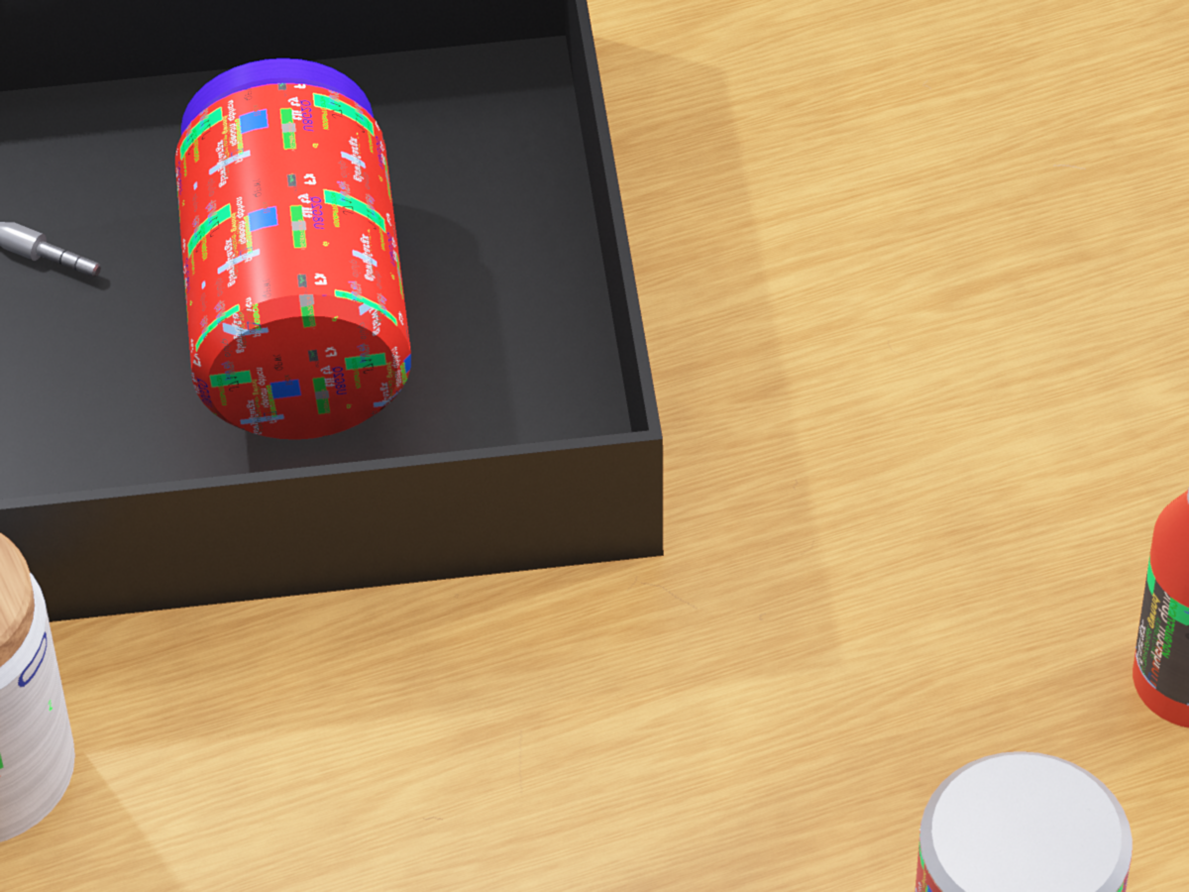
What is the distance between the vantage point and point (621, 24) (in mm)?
1797

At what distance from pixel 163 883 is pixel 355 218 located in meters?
0.29

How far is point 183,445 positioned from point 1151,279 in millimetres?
416

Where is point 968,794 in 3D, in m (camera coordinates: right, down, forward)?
(0.131, 0.122, 1.400)

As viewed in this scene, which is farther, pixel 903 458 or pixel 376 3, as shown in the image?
pixel 376 3

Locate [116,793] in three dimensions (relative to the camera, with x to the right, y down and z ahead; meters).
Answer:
(-0.185, 0.134, 1.539)

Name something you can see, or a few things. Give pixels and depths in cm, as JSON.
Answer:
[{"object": "jar", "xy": [289, 252], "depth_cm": 159.1}]

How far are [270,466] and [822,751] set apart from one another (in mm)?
264

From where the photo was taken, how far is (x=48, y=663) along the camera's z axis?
1480 millimetres

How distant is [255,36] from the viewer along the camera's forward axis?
5.793 ft

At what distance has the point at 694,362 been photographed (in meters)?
1.67

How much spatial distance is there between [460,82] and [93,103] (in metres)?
0.16

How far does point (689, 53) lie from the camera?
178.5 cm

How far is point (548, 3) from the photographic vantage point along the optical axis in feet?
5.82

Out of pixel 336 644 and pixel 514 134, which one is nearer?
pixel 336 644

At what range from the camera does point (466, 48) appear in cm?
178.5

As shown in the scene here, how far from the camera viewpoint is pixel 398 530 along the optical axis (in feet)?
5.16

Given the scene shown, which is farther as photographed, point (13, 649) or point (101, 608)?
point (101, 608)
